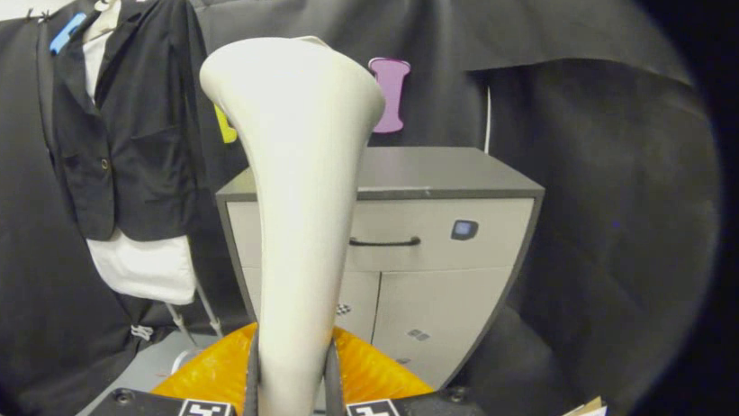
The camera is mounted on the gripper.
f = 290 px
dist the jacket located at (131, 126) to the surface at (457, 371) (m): 1.033
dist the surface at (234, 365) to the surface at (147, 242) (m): 0.551
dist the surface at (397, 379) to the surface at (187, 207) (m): 0.532
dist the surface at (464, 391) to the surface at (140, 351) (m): 1.827
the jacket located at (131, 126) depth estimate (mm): 401
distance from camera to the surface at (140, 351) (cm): 105.1
